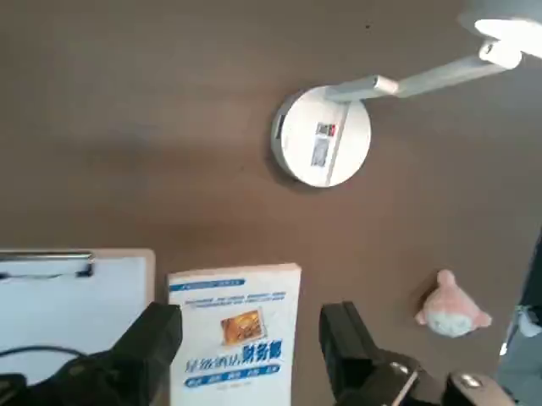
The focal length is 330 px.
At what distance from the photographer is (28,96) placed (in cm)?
30.9

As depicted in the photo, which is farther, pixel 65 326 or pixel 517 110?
pixel 517 110

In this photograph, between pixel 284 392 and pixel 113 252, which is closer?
pixel 113 252

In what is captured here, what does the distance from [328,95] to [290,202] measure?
0.140 metres

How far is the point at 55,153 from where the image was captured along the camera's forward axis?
1.077ft

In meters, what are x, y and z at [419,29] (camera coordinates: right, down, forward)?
(0.190, -0.231, 0.423)

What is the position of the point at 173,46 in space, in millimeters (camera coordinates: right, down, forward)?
(-104, -166, 338)

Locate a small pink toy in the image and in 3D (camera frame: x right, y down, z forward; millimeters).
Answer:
(452, 309), at (273, 158, 497)

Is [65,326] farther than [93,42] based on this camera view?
Yes

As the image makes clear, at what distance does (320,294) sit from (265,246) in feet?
0.397

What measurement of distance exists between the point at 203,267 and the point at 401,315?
34.9 cm

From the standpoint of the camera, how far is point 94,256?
0.359 meters

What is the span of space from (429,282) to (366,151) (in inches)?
11.27

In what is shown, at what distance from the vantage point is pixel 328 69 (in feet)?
1.303

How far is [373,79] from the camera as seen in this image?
0.283 metres

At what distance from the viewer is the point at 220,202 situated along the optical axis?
396 millimetres

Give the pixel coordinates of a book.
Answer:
[237,326]

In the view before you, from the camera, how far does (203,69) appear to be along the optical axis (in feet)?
1.157

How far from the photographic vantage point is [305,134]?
1.223 ft
